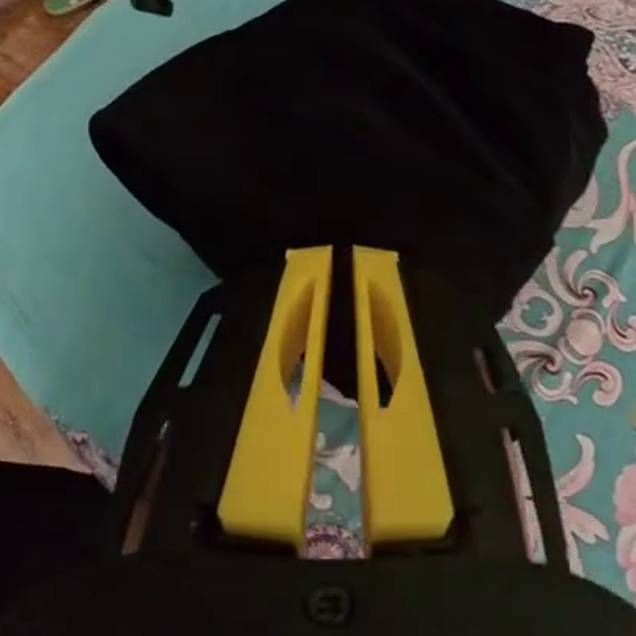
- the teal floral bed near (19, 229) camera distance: 17.5 inches
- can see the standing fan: no
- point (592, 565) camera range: 10.6 inches
